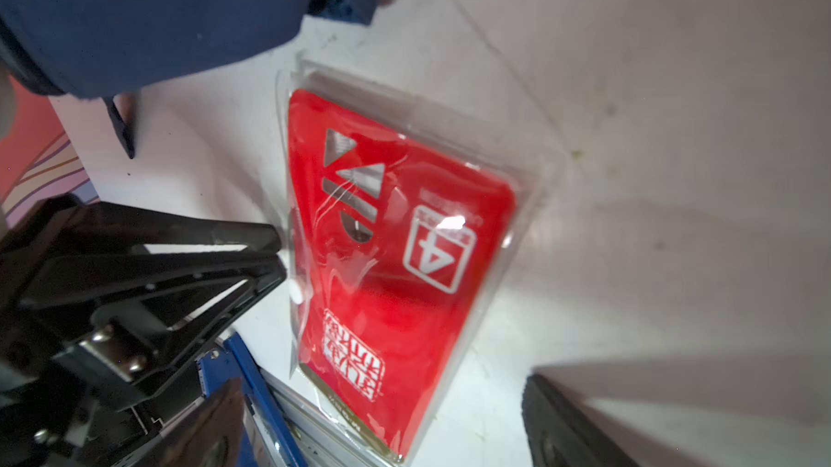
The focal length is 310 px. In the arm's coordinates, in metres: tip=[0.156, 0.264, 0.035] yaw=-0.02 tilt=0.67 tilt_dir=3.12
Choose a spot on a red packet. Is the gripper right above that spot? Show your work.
Red packet: pixel (406, 216)
Where the gripper would land: (434, 344)
Gap right in the image ≈ -0.013 m
Gap up in the image ≈ 0.046 m
Image right, in the arm's axes = (cos(yaw), sin(yaw)) = (cos(-0.02), sin(-0.02)) = (1.000, -0.020)
Image up, in the arm's axes = (-sin(yaw), cos(yaw)) = (0.020, 1.000)
Move = gap right · image right + gap up · image up = -0.013 · (1.000, -0.020) + 0.046 · (0.020, 1.000) = (-0.012, 0.046) m
New position = tip + move = (0.156, 0.264) + (-0.012, 0.046) = (0.144, 0.310) m
Distance to move = √((-0.012)² + 0.046²) = 0.048 m
Lined up (within 0.02 m)? 0.048 ≥ 0.02, so no
